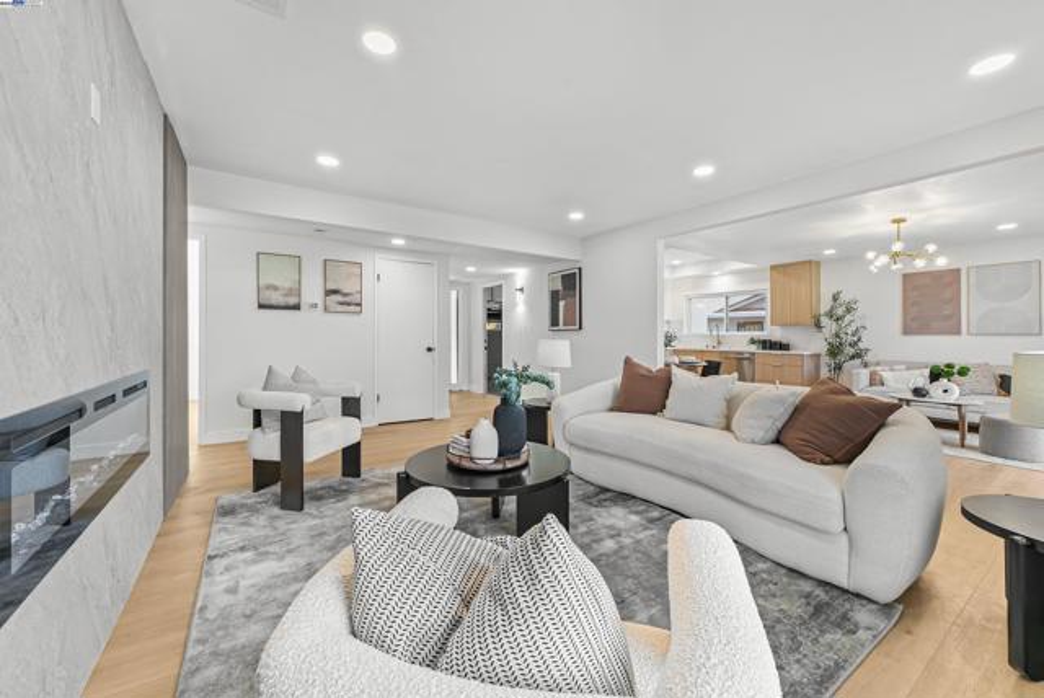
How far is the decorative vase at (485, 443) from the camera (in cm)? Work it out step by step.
Edges: (483, 417), (484, 464)
Real span ≈ 25.0 cm
Span in the image = √((484 - 483)² + (464 - 417)²) = 47 px
Focal length ≈ 410 px
Distance from the camera = focal length × real span / span in the image = 410 × 25.0 / 47 = 218.1 cm
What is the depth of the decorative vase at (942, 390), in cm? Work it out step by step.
Edges: (928, 390), (960, 390)
Real span ≈ 35.3 cm
Span in the image = 960 - 928 = 32 px
Distance from the camera = focal length × real span / span in the image = 410 × 35.3 / 32 = 452.3 cm
